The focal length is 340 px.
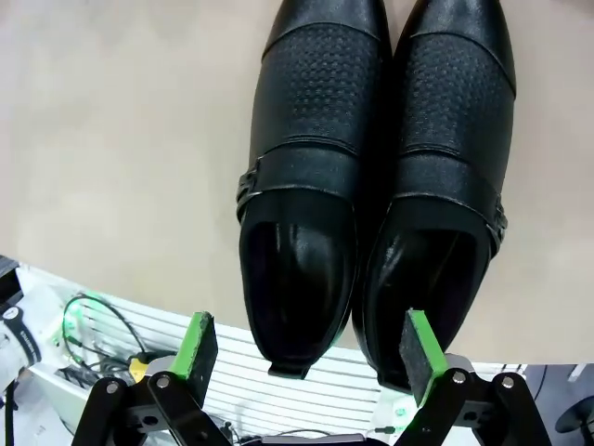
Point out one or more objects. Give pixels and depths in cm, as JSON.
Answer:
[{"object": "low dress shoes", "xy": [311, 169], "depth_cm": 15.4}]

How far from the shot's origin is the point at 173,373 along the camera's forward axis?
0.093 metres

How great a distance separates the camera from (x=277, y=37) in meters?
0.183

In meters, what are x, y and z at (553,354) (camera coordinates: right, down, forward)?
(0.263, 0.128, 0.257)

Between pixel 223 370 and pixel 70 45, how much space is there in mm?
534

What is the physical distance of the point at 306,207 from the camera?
15.4cm

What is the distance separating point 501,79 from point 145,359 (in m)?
0.638

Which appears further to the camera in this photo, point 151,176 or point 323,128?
point 151,176

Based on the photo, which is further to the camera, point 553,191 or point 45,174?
point 45,174

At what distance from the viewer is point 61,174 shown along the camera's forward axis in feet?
0.982

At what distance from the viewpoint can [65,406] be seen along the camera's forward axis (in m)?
0.695

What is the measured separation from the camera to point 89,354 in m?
0.591

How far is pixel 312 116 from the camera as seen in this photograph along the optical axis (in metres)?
0.163

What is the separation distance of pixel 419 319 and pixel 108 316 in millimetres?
616

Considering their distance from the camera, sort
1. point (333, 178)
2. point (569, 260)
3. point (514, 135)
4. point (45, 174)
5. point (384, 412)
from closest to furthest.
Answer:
1. point (333, 178)
2. point (514, 135)
3. point (569, 260)
4. point (45, 174)
5. point (384, 412)

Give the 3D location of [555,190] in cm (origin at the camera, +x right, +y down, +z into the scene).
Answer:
(20.1, -3.1, 20.7)

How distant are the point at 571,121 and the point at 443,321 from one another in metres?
0.184

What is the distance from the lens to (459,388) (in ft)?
0.293
